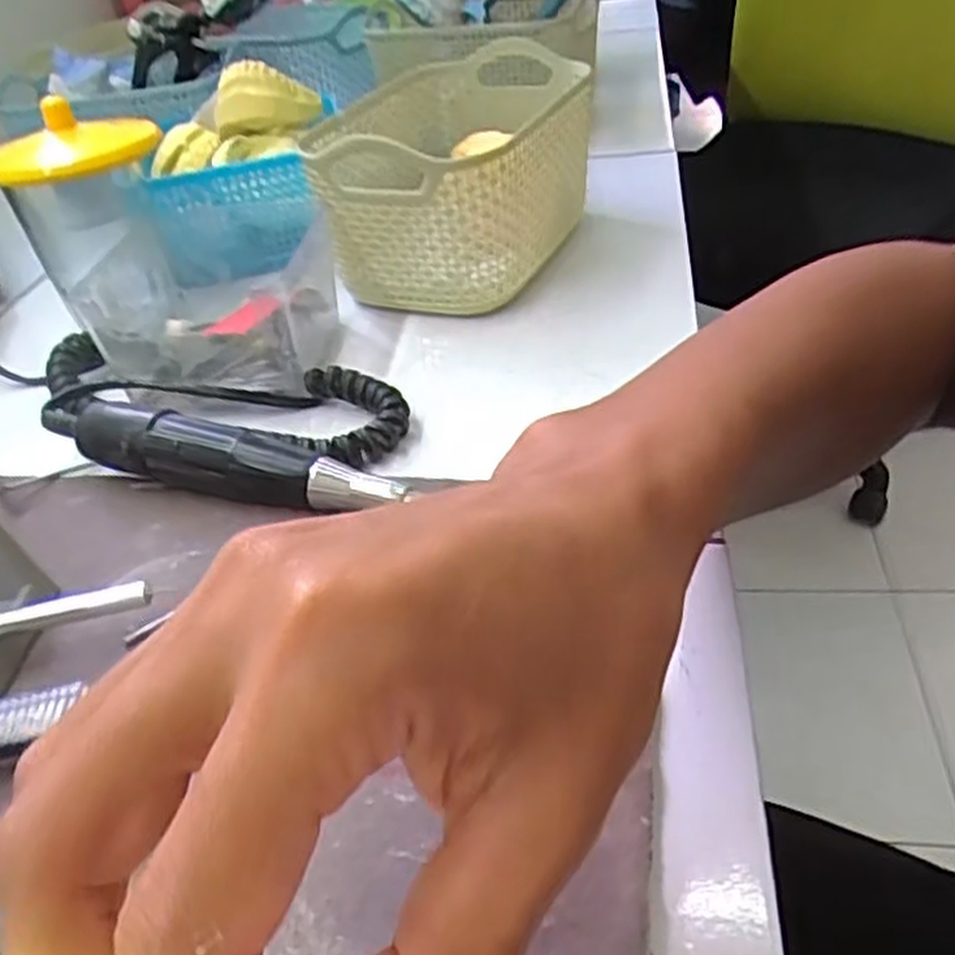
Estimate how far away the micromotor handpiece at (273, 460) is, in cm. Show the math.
Opposite edges: (43, 408), (419, 495)
Real size ≈ 15.0 cm
Size in the image = √((419 − 43)² + (495 − 408)²) = 386 px
Focal length ≈ 880 px
Distance from the camera = focal length × real size ÷ size in the image = 880 × 15.0 ÷ 386 = 34.2 cm
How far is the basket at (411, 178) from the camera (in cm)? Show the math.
Opposite edges: (298, 147), (589, 147)
Real size ≈ 16.0 cm
Size in the image = 589 − 298 = 291 px
Distance from the camera = focal length × real size ÷ size in the image = 880 × 16.0 ÷ 291 = 48.4 cm
